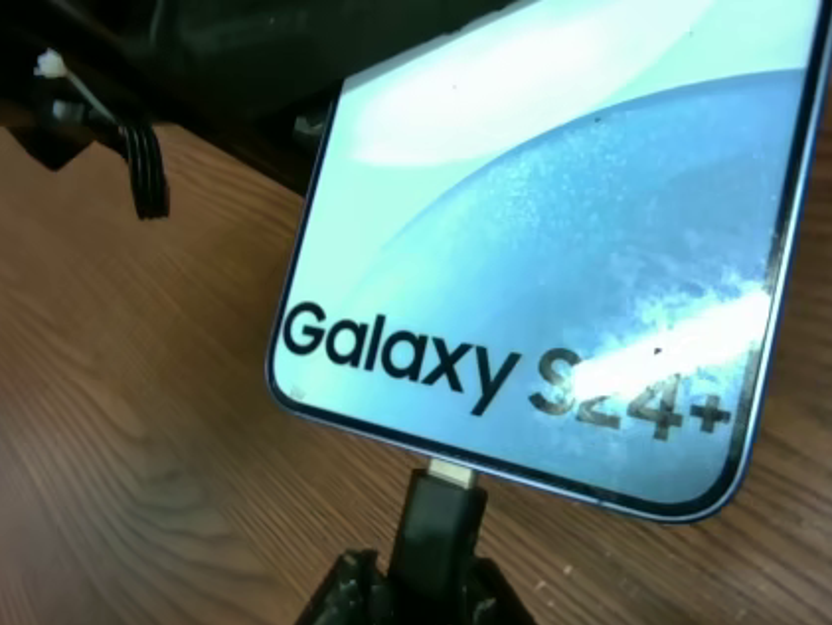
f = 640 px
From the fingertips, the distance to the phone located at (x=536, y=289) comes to 1.8in.
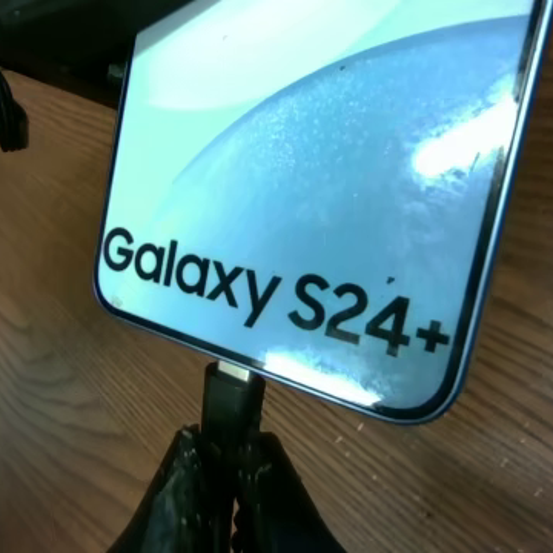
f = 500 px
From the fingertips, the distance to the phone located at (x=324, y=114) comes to 2.5in.
